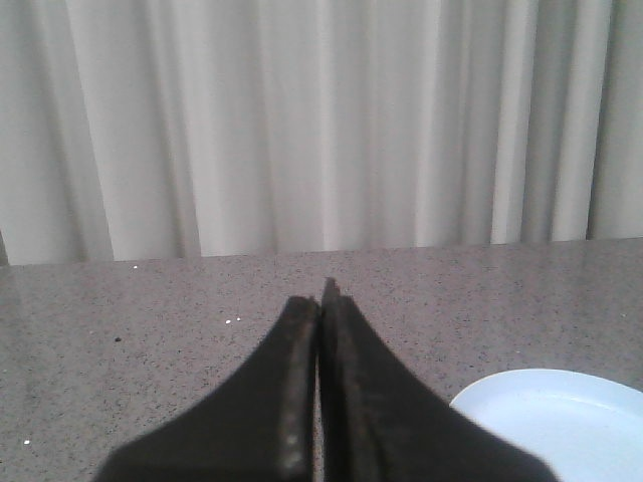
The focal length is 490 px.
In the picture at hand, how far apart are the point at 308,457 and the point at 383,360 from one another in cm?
2.7

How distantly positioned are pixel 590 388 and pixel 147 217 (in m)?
0.58

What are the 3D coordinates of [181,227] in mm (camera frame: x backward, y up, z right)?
(-726, -13, -208)

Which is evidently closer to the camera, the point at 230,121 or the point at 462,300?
the point at 462,300

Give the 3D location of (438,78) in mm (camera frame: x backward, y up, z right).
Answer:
(-626, 177, 147)

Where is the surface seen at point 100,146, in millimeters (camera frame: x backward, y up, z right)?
(-661, 97, -295)

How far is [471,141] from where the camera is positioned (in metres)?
0.67

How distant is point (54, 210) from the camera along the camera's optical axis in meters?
0.71

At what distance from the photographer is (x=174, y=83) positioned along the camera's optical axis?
65.7cm

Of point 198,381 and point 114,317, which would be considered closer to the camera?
point 198,381

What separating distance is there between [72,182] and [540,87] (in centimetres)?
65.1

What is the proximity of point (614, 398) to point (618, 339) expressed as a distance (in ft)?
0.36

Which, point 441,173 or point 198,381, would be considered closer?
point 198,381

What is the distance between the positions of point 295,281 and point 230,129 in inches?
8.78

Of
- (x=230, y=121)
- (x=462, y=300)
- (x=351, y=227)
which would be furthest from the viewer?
(x=351, y=227)

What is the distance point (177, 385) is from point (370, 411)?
0.42 metres

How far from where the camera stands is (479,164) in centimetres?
68.0

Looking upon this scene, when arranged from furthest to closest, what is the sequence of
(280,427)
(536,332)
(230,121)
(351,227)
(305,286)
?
(351,227) > (230,121) > (305,286) > (536,332) > (280,427)

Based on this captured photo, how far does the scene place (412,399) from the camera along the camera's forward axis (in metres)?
0.07

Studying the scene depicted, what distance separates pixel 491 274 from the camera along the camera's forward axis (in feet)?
2.02

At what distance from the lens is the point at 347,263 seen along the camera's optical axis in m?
0.67

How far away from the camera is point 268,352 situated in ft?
0.28

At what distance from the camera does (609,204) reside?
2.302 feet
